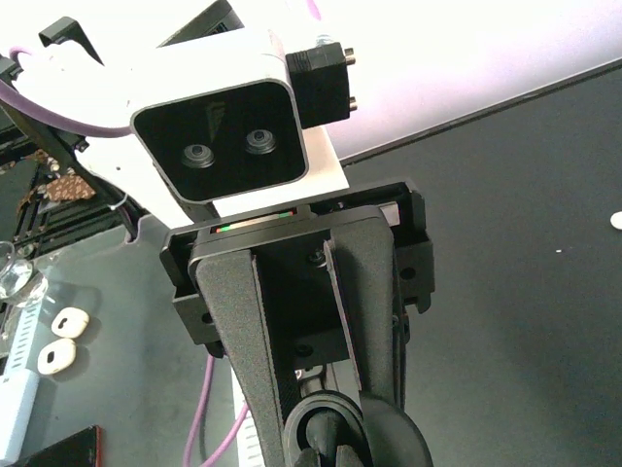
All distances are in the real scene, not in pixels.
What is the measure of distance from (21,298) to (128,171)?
465 millimetres

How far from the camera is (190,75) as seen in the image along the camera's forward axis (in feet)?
0.380

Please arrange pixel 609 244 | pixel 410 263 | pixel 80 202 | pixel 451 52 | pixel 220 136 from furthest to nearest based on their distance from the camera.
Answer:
pixel 80 202 → pixel 451 52 → pixel 609 244 → pixel 410 263 → pixel 220 136

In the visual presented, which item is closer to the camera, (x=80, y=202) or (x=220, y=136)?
(x=220, y=136)

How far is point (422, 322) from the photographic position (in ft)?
1.667

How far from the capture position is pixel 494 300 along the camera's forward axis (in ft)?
1.635

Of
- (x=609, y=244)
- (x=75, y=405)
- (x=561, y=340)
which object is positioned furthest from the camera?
(x=75, y=405)

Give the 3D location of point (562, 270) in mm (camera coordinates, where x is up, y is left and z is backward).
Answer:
(-45, -300, -494)

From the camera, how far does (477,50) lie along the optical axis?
660 mm

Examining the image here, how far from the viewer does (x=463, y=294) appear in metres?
0.515

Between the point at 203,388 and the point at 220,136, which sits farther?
the point at 203,388

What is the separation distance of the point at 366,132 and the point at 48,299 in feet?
2.024

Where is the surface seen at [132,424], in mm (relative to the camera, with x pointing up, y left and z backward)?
(-242, 226, -532)

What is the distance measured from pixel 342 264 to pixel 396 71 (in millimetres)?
607

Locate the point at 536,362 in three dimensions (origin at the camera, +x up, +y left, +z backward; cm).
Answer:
(-13.8, -24.2, -44.3)

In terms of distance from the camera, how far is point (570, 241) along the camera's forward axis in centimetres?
51.4

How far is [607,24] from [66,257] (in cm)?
101.3

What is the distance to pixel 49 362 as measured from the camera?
2.040 ft

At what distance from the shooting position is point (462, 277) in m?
0.528

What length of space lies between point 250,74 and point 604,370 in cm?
47.6

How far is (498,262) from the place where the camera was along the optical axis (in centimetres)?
52.6

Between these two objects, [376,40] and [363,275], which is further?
[376,40]

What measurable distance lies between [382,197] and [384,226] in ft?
0.066
